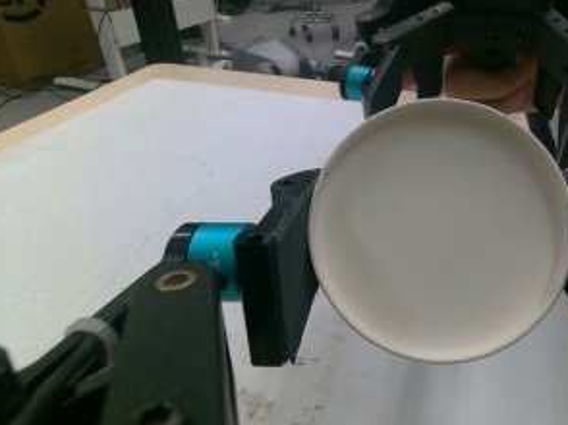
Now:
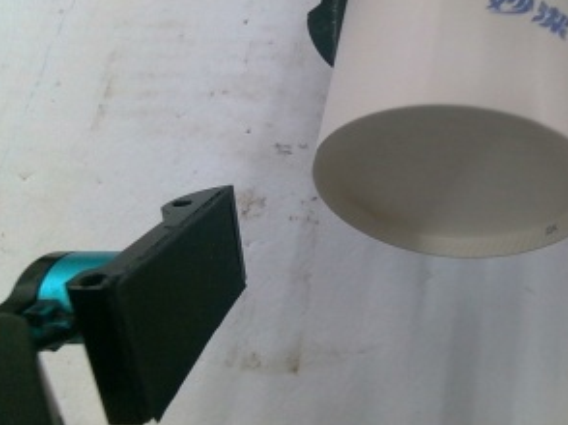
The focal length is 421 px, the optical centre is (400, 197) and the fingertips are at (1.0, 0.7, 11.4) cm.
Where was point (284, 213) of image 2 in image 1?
[288, 419]
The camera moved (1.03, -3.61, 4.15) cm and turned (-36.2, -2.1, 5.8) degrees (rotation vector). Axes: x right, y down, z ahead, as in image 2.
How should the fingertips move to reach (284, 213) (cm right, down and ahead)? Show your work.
Same point in image 1: (288, 419)
Lens distortion: small
With the camera's turn undone = (288, 419) rotated by (36.2, 2.1, -5.8) degrees = (324, 143)
Shift in y = 143 - 213 = -70 px
Pixels from centre = 143 - 197 = -54 px
Depth = (focal length * move down - pixels from centre * move ahead) / shift = (421 * (-3.61) - (-54) * 4.15) / (-70) = (-1519.81 - (-224.1)) / (-70) = -1295.71 / (-70) = 18.5 cm
Right of the camera = (x - centre x) * depth / focal length = (284 - 400) * 18.5 / 421 = -5.1 cm
Down from the camera = (y - centre y) * depth / focal length = (213 - 197) * 18.5 / 421 = 0.7 cm
From the fingertips = (right, down, depth) - fingertips = (-5.1, 0.7, 18.5) - (1.0, 0.7, 11.4) = (-6.1, 0.0, 7.1) cm
Is that point where the fingertips would close? no
